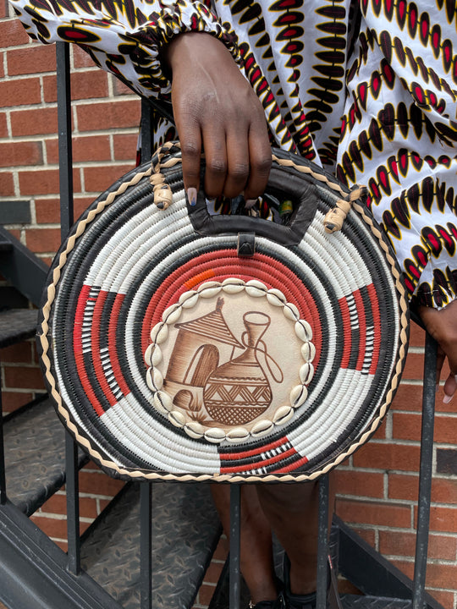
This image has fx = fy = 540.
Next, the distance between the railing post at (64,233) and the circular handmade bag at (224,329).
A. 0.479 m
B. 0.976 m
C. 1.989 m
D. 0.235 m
D
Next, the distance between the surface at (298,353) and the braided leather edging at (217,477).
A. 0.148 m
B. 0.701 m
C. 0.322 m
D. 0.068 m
A
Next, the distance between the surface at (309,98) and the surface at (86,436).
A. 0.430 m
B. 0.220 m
A
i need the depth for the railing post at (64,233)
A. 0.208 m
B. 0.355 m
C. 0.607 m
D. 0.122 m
C
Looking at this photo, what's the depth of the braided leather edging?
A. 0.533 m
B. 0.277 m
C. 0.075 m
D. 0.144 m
A
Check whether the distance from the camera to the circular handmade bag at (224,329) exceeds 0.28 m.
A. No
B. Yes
B
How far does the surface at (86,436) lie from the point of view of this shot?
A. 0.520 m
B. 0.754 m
A
